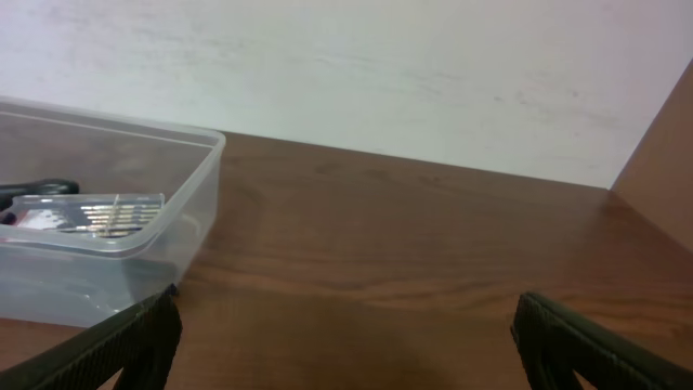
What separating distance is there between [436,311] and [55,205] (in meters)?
0.38

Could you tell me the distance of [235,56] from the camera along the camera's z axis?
52.3cm

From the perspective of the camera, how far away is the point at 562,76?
543 mm

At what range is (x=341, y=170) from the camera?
1.798ft

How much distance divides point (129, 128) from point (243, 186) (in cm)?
15.8

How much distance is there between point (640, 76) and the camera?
0.54 metres

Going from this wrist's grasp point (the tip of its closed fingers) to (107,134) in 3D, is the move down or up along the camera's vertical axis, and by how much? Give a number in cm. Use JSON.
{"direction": "up", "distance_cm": 9.1}

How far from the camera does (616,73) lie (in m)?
0.54

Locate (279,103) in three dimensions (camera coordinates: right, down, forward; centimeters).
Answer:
(-10.1, -14.3, 55.8)

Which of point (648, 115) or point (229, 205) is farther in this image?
point (648, 115)

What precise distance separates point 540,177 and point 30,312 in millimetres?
706

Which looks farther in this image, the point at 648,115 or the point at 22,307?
the point at 648,115

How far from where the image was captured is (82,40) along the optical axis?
20.49 inches

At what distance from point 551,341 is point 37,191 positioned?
43.9cm

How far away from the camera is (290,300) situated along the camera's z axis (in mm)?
315

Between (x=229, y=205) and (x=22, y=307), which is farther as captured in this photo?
(x=229, y=205)

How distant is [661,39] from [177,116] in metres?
0.75

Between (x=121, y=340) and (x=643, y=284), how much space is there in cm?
54.3

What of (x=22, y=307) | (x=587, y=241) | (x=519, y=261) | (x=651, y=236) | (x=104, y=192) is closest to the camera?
(x=22, y=307)

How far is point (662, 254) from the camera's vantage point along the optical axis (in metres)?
0.49

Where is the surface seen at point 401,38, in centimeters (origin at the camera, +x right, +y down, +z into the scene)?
(8.4, -22.5, 50.9)

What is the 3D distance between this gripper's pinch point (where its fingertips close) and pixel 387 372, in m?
0.21

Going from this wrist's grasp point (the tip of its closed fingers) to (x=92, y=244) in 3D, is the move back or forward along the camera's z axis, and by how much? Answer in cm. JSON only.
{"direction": "forward", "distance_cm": 11.2}

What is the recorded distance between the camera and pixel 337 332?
29.4 cm

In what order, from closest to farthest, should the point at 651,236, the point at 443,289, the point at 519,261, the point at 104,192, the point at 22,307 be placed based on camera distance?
the point at 22,307 < the point at 443,289 < the point at 104,192 < the point at 519,261 < the point at 651,236

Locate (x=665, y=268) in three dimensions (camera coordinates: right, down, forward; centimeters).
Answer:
(42.6, 9.9, 46.1)

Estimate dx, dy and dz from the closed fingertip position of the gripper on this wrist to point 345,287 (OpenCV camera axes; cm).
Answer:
(0.3, 5.6, 24.5)
